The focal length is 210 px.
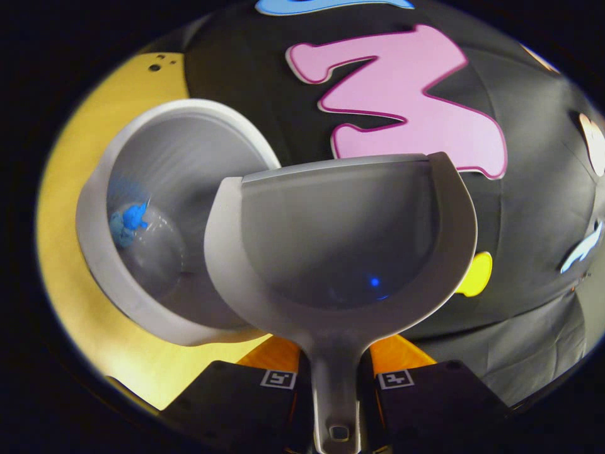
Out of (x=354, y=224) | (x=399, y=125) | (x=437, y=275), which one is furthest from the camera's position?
(x=399, y=125)

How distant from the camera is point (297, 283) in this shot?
15.6 cm

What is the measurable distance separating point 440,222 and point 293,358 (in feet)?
0.498

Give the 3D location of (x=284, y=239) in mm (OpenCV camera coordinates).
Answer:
(-15, 12, 170)

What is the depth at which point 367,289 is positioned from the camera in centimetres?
13.9

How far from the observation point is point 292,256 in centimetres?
16.4

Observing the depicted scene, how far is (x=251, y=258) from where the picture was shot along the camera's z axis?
0.568 ft

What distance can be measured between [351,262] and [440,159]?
12.8 cm

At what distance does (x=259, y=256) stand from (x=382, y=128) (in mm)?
320

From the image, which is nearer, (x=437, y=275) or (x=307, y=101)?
(x=437, y=275)

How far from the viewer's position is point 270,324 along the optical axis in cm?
11.7

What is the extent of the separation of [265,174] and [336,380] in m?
0.188

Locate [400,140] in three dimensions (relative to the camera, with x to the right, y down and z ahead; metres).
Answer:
(0.171, -0.181, 0.304)

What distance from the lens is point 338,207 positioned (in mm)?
161

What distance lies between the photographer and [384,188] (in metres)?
0.151

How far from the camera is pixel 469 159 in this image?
0.278 metres

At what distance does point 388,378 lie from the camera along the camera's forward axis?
0.191 ft

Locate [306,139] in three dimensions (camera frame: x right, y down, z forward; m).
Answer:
(0.003, -0.191, 0.357)

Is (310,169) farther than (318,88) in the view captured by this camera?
No

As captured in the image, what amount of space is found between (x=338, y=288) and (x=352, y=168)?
112 mm

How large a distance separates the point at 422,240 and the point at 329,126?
303 millimetres

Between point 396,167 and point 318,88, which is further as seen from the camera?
point 318,88

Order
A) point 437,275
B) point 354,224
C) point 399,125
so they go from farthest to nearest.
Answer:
point 399,125, point 354,224, point 437,275
